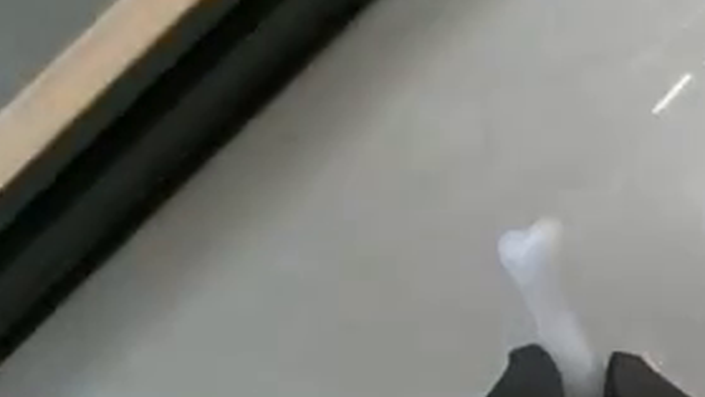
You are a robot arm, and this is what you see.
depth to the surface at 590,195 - 177 mm
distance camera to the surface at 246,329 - 191 mm
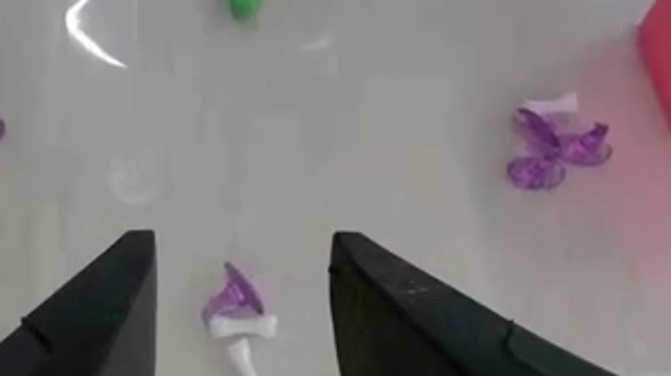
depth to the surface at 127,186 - 287 mm
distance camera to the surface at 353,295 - 97 mm
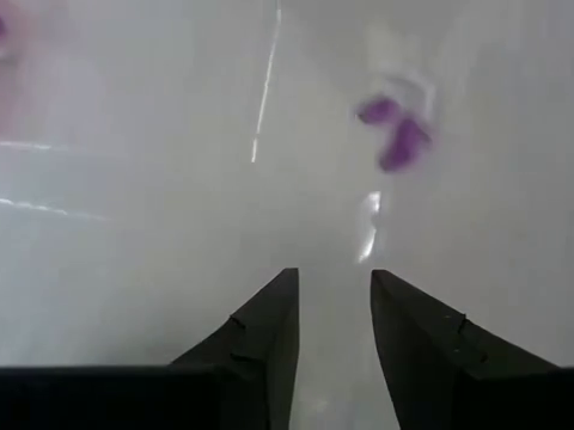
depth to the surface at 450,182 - 219 mm
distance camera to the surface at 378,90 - 228 mm
